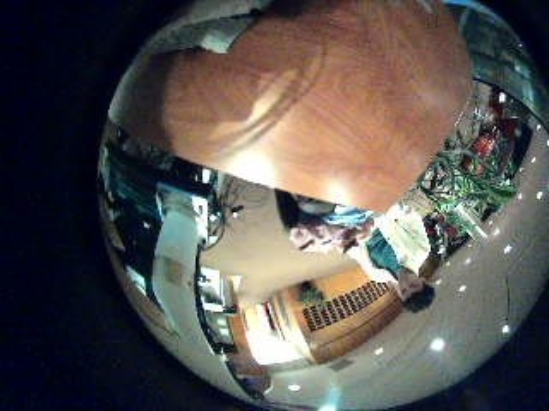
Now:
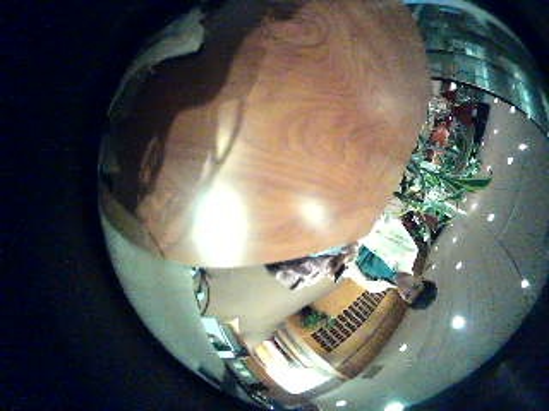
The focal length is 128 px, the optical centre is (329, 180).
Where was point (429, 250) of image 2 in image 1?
[441, 264]
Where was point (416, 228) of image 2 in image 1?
[435, 238]
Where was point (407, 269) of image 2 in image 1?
[413, 267]
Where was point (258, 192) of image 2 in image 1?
[301, 117]
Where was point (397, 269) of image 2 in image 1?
[403, 264]
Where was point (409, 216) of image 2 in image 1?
[432, 224]
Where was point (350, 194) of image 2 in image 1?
[376, 152]
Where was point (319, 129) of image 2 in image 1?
[357, 82]
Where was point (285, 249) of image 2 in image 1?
[308, 182]
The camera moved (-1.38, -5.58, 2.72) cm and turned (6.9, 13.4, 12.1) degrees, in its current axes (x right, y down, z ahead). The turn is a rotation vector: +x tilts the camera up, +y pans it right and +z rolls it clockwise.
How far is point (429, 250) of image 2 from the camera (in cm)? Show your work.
Match in image 1: (441, 264)
Lens distortion: too large to triangulate
Estimated depth ≈ 473.8 cm
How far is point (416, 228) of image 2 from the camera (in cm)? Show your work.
Match in image 1: (435, 238)
Lens distortion: too large to triangulate
Estimated depth ≈ 445.5 cm
